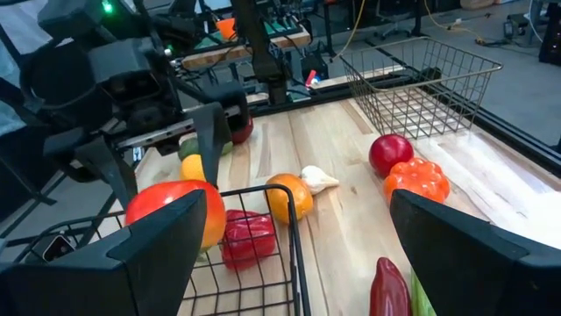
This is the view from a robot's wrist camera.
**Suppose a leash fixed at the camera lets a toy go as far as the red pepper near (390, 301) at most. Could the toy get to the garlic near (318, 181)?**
No.

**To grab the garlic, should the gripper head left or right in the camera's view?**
Right.

